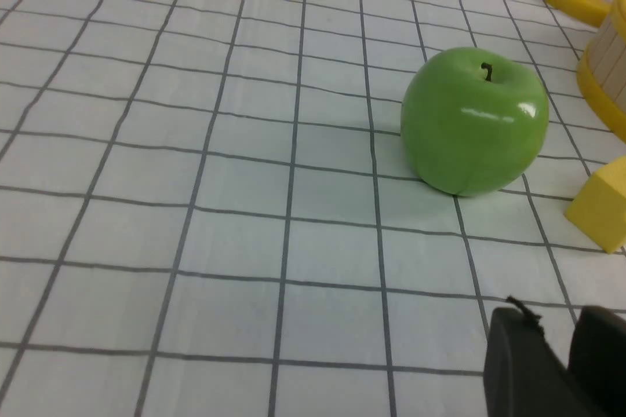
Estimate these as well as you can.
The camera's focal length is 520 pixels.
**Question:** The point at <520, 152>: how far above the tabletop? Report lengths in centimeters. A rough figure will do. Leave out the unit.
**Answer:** 4

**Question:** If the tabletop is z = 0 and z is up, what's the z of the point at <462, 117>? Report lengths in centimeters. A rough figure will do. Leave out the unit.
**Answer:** 6

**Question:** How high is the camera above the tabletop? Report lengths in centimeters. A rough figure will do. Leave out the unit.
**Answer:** 20

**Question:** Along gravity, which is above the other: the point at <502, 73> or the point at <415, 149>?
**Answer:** point at <502, 73>

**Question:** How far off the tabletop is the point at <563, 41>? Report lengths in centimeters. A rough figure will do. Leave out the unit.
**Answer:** 0

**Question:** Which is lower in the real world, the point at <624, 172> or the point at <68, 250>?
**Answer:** point at <68, 250>

